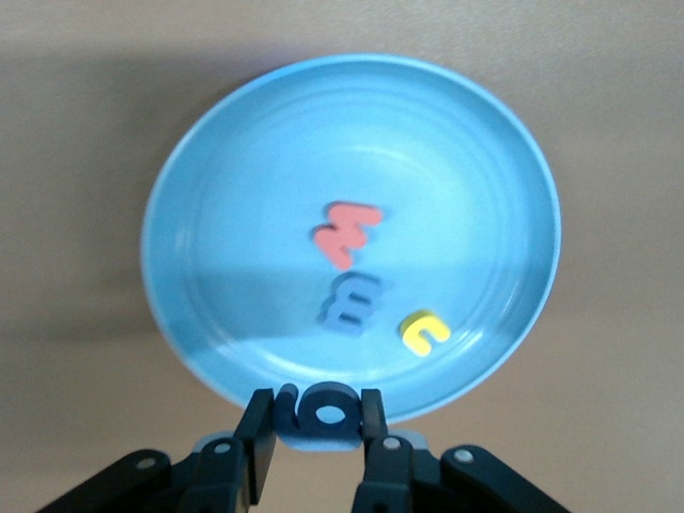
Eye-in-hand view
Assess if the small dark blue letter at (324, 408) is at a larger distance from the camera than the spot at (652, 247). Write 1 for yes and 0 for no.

0

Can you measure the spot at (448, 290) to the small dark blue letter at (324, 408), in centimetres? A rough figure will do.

It comes to 11 cm.

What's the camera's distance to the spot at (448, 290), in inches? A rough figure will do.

Roughly 9 in from the viewpoint.

